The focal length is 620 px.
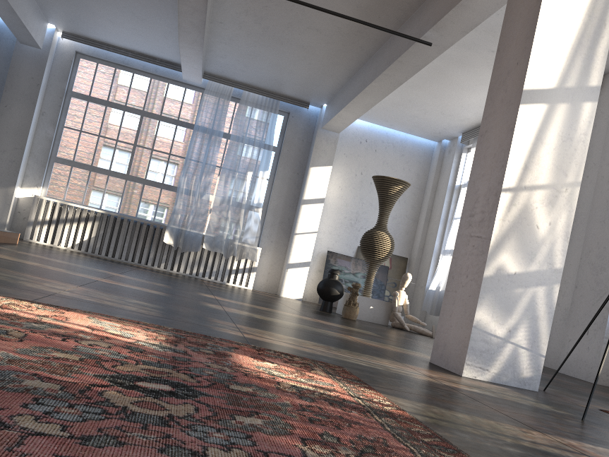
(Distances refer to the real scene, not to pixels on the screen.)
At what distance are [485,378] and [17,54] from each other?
1088 cm

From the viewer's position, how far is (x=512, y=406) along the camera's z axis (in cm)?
312

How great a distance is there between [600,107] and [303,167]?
6291mm

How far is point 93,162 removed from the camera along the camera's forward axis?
484 inches

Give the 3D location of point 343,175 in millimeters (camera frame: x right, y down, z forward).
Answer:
(824, -1117, 13272)

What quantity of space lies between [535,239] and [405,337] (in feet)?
11.4

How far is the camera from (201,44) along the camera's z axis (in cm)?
944

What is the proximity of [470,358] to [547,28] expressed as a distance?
2.35 metres

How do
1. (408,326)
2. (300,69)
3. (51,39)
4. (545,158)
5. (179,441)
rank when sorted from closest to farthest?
(179,441)
(545,158)
(408,326)
(300,69)
(51,39)

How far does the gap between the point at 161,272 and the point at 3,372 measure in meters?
9.30

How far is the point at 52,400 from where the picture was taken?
1.36 meters

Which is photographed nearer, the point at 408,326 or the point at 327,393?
the point at 327,393

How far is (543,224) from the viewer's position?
14.1 feet

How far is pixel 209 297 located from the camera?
6821mm

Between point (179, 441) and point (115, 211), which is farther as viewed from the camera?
point (115, 211)

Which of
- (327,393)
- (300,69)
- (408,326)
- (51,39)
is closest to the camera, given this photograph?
(327,393)

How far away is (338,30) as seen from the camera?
897 cm

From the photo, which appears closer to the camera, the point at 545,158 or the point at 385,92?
the point at 545,158

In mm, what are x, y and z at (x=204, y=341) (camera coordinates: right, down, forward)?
(-453, 515, 2849)

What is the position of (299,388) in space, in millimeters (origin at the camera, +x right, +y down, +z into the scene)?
(-17, 570, 2202)

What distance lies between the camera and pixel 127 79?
12490 mm

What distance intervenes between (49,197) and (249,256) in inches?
157

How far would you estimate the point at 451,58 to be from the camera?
8987 millimetres
